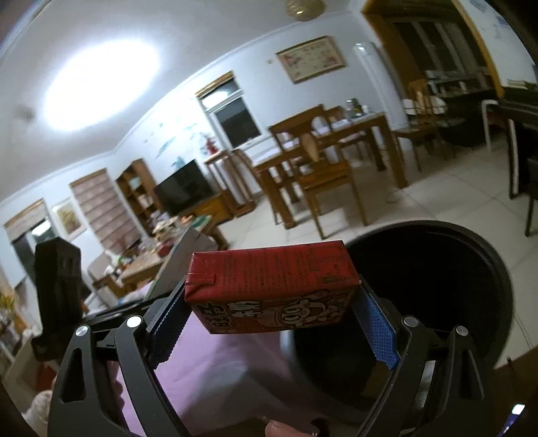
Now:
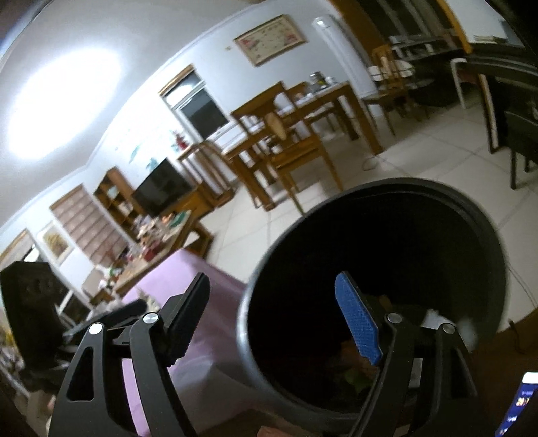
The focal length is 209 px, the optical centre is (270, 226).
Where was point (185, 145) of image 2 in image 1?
[214, 149]
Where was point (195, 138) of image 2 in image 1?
[225, 145]
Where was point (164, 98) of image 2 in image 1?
[200, 100]
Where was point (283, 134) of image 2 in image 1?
[316, 156]
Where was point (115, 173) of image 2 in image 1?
[140, 165]
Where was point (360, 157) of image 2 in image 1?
[385, 189]
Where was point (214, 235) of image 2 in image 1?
[229, 244]
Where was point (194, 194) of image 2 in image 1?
[216, 200]
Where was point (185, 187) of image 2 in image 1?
[208, 191]
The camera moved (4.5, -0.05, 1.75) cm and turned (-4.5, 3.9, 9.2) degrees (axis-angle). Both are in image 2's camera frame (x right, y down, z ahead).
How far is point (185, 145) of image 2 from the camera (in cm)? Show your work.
Match in image 1: (214, 149)
Lens distortion: too large to triangulate
Depth ≈ 302.3 cm
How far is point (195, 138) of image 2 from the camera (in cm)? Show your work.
Match in image 1: (225, 145)
Lens distortion: too large to triangulate
Depth ≈ 335.0 cm
